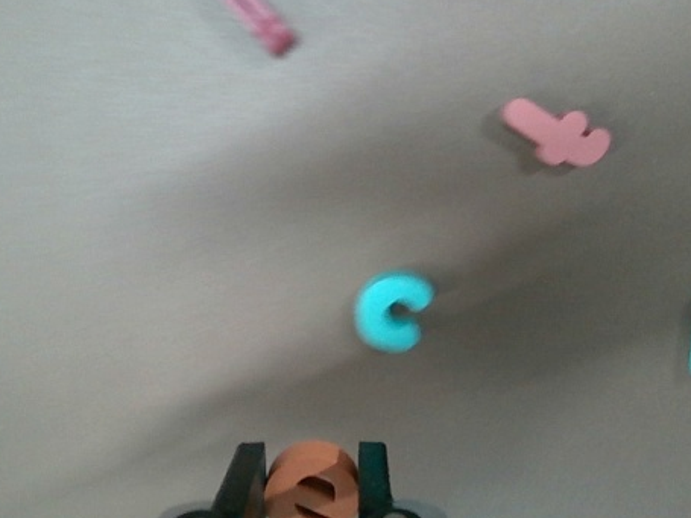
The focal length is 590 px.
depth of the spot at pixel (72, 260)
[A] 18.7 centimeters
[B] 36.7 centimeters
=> [A]
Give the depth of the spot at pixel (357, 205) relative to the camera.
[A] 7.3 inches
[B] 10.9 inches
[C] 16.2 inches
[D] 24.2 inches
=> [A]
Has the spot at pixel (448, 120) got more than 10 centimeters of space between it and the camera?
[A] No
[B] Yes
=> [B]
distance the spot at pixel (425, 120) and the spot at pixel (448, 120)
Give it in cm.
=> 0.7 centimeters
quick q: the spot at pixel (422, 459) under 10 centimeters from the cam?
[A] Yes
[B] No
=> [B]
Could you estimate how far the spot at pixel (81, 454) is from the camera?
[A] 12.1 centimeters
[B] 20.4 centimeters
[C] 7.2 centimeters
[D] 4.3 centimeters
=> [B]
